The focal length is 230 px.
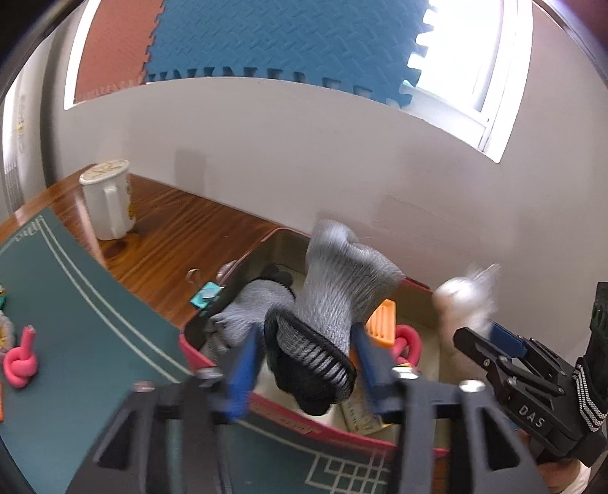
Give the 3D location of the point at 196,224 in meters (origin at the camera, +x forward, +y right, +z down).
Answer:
(0.328, -0.170, -0.063)

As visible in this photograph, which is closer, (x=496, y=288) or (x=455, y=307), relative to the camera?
(x=455, y=307)

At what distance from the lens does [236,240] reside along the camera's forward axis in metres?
0.319

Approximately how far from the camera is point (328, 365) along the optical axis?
93 millimetres

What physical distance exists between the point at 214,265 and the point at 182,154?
251 millimetres

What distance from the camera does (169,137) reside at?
341 millimetres

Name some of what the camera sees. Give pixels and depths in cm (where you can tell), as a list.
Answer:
- grey sock (341, 289): 11.2 cm
- green worktop (76, 323)
- pink knotted toy (21, 364)
- open red-rimmed container (289, 414): 12.6 cm

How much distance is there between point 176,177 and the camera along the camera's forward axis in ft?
1.278

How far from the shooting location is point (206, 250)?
0.953 ft

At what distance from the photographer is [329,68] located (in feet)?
0.781

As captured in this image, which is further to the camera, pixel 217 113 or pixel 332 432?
pixel 217 113

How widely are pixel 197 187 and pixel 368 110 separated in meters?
0.326

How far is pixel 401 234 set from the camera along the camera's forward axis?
31.5cm

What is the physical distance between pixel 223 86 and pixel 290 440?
44.6 centimetres

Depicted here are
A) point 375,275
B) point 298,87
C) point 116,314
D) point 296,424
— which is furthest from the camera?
point 298,87

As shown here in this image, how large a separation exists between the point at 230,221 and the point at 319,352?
30.2 cm

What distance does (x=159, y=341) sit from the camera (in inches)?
7.17

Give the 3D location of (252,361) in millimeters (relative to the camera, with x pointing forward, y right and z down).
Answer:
(92, -23, 41)
